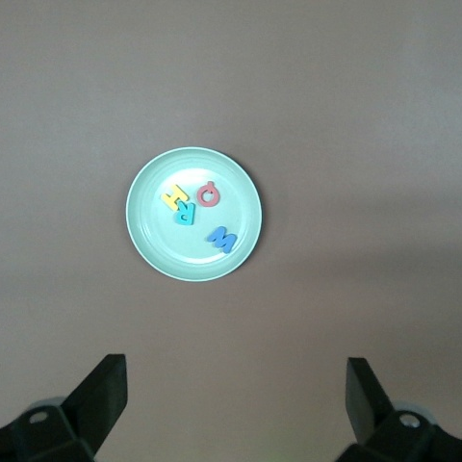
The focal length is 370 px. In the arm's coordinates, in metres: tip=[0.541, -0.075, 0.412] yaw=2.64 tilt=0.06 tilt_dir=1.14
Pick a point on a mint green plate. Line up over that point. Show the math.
Mint green plate: pixel (177, 247)
Where the gripper would land: (252, 236)
Error right in the picture ≈ -0.117 m
Error up in the picture ≈ -0.017 m
Picture right, in the arm's axes = (cos(yaw), sin(yaw)) = (cos(2.64), sin(2.64)) = (-0.877, 0.481)
Picture up, in the arm's axes = (-sin(yaw), cos(yaw)) = (-0.481, -0.877)
Move = error right × picture right + error up × picture up = -0.117 × (-0.877, 0.481) + (-0.017) × (-0.481, -0.877) = (0.111, -0.041) m
New position = tip + move = (0.541, -0.075) + (0.111, -0.041) = (0.652, -0.116) m
Distance to move = √(0.111² + (-0.041)²) = 0.118 m
Lined up to begin with (within 0.02 m)? 0.118 ≥ 0.02, so no
